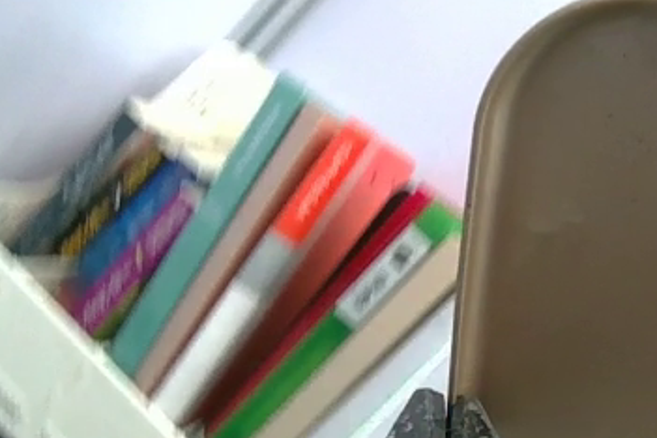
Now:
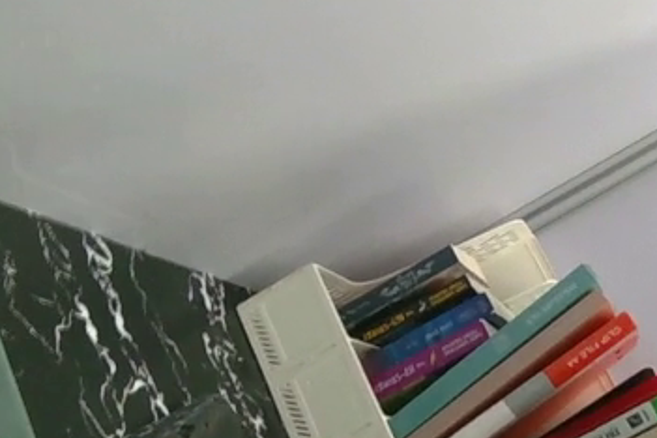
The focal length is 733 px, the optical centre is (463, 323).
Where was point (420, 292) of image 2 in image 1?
[112, 175]
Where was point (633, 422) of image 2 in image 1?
[403, 255]
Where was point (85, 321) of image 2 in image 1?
out of view
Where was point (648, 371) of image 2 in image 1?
[401, 191]
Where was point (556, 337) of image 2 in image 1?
[277, 180]
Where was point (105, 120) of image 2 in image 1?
out of view
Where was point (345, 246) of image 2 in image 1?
out of view
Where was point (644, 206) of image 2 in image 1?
out of view
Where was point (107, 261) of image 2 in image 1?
out of view
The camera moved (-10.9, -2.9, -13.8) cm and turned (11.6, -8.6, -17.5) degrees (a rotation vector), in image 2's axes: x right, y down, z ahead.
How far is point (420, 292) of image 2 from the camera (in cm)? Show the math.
In image 1: (112, 175)
Lens distortion: small
With the camera's turn undone = (112, 175) rotated by (-11.6, 8.6, 17.5) degrees = (279, 253)
Shift in x = 279 - 420 = -141 px
Pixels from centre = 279 - 463 = -184 px
Depth = (focal length · move right - pixels from centre · move ahead) / shift = (733 · (-10.9) - (-184) · (-13.8)) / (-141) = (-7989.7 - 2539.2) / (-141) = -10528.9 / (-141) = 74.7 cm
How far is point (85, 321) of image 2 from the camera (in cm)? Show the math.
In image 1: out of view, so can't triangulate
Estimated depth ≈ 47.9 cm
